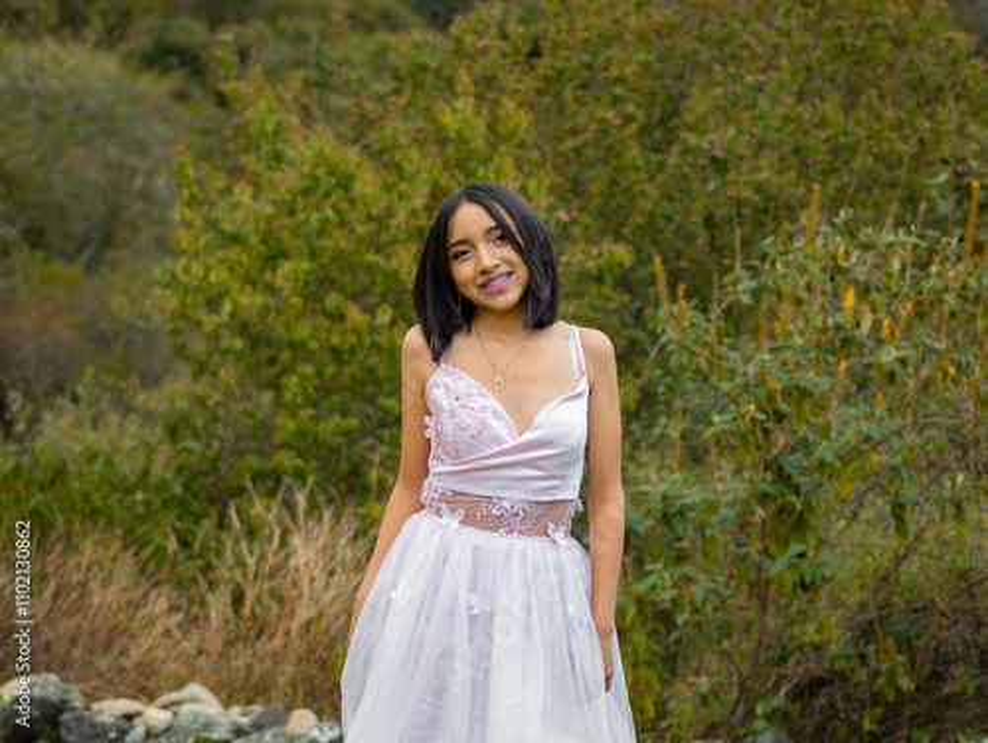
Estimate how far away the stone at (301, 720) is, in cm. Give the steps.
Endpoints: (286, 722), (318, 722)
Real span ≈ 11.6 cm
Span in the image = 318 - 286 = 32 px
Focal length ≈ 1100 px
Distance from the camera = focal length × real span / span in the image = 1100 × 11.6 / 32 = 398.8 cm
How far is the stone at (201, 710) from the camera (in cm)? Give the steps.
Endpoints: (176, 710), (226, 712)
Real span ≈ 18.8 cm
Span in the image = √((226 - 176)² + (712 - 710)²) = 50 px
Distance from the camera = focal length × real span / span in the image = 1100 × 18.8 / 50 = 413.6 cm
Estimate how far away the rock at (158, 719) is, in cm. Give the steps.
Endpoints: (139, 718), (173, 718)
Real span ≈ 12.6 cm
Span in the image = 173 - 139 = 34 px
Distance from the camera = focal length × real span / span in the image = 1100 × 12.6 / 34 = 407.6 cm
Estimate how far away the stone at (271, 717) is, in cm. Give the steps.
Endpoints: (251, 721), (288, 713)
Real span ≈ 14.0 cm
Span in the image = √((288 - 251)² + (721 - 713)²) = 38 px
Distance from the camera = focal length × real span / span in the image = 1100 × 14.0 / 38 = 405.3 cm
